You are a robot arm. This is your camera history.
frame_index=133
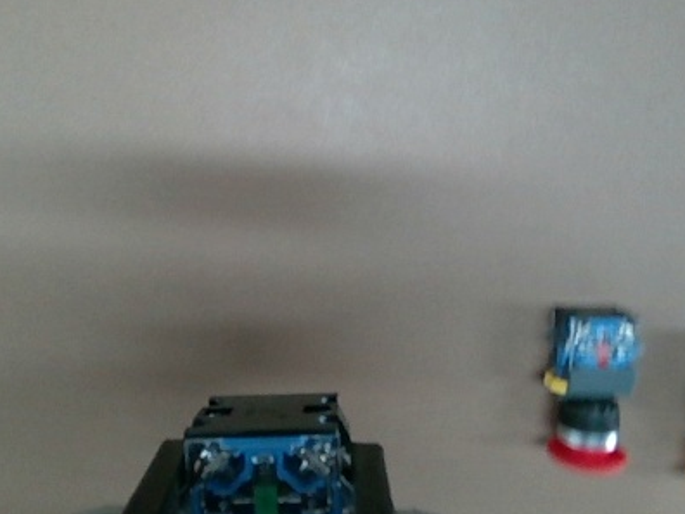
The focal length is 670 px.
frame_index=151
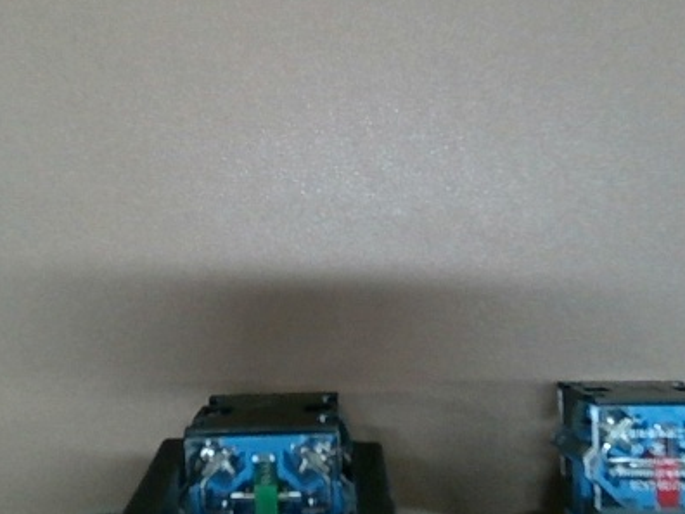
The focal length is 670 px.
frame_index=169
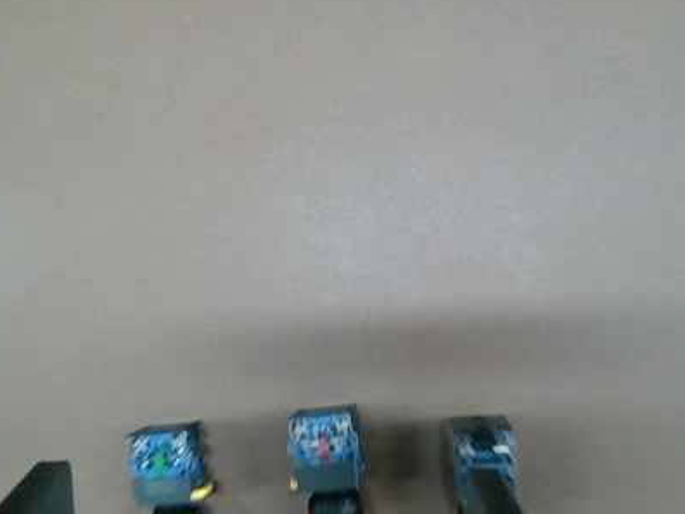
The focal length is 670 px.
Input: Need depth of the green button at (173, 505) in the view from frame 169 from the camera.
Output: 0.367m
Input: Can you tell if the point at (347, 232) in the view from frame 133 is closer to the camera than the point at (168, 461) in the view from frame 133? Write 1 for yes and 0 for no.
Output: 0
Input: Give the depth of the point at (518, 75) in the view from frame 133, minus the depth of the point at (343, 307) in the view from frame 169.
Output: -0.049m
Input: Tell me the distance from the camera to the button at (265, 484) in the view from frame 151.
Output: 0.137m
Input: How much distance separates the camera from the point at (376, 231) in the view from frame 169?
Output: 0.372m
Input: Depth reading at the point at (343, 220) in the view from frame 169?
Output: 0.374m
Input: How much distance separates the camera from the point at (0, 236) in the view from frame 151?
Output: 0.186m
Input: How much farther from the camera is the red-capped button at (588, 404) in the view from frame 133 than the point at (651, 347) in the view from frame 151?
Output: 0.152m
